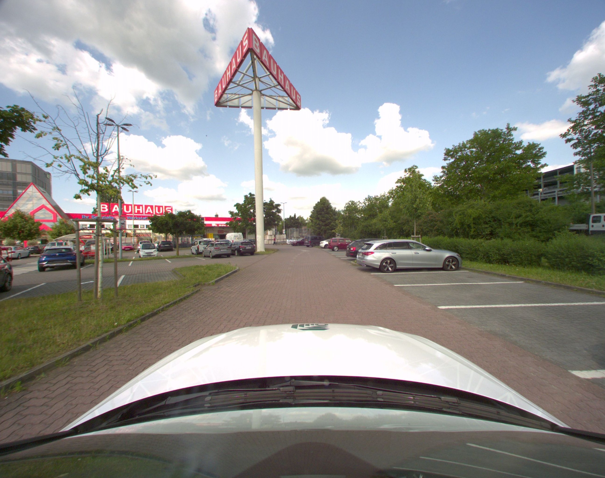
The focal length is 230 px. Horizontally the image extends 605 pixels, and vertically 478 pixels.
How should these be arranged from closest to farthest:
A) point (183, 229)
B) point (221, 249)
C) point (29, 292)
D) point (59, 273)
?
point (29, 292), point (59, 273), point (221, 249), point (183, 229)

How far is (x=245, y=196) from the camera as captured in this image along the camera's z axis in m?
29.2

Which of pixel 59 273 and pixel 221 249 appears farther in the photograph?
pixel 221 249

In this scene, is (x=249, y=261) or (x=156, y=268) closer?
(x=156, y=268)

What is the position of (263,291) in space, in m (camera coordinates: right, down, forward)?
(-1.28, 1.57, 6.69)

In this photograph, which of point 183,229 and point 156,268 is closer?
point 156,268

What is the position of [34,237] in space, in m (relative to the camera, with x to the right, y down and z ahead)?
(-33.66, 0.02, 27.94)

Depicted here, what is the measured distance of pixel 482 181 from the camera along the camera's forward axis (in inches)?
974

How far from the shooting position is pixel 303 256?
19.6 m

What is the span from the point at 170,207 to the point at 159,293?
7542 centimetres

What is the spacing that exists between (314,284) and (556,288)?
6.90 meters

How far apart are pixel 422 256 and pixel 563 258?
438 centimetres

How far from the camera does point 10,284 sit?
8244 mm

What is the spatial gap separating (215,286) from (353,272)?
5848mm

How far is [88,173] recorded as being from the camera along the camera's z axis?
4841 millimetres

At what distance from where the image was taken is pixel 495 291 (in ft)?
20.7

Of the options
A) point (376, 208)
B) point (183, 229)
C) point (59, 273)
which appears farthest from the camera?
point (376, 208)

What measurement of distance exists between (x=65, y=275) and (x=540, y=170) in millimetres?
40953

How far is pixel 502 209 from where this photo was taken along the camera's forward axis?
49.2 feet

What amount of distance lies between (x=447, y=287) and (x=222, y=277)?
7718 mm

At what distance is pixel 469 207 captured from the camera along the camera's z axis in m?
16.4

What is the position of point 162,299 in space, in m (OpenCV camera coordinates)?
(-3.58, 1.50, 5.61)

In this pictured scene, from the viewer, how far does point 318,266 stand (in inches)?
494
